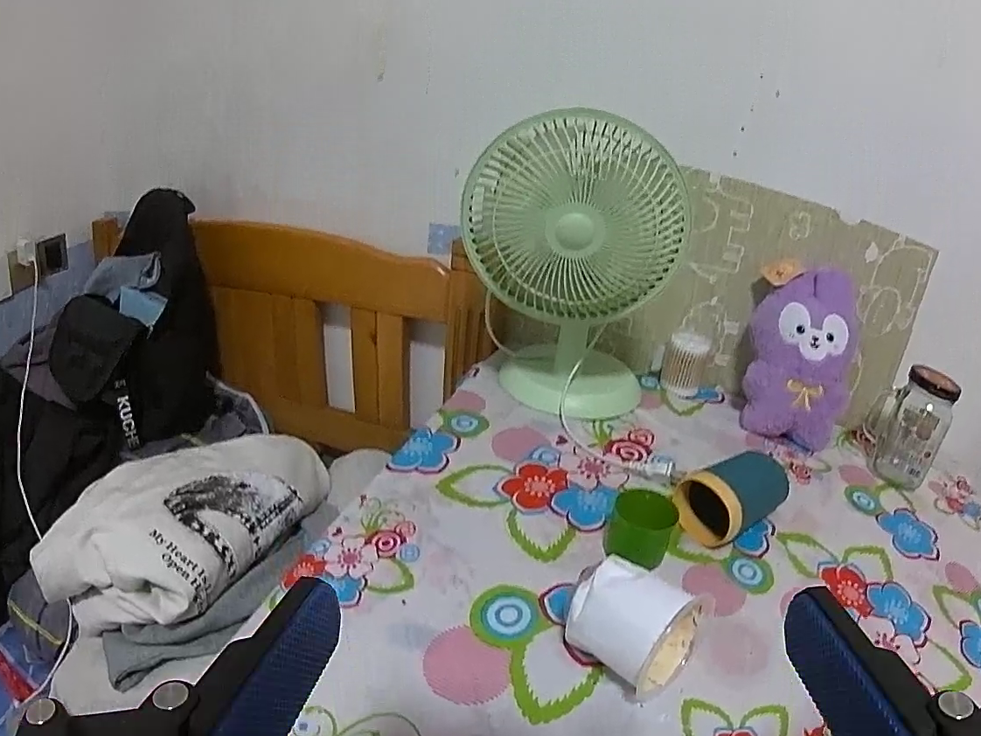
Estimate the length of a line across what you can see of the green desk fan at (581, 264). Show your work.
Actual size ≈ 20.6 cm
Endpoints: (461, 228), (661, 288)
Size in the image = √((661 − 461)² + (288 − 228)²) = 209 px
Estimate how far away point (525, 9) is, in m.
0.54
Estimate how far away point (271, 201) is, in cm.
73.3
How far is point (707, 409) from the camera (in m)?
0.67
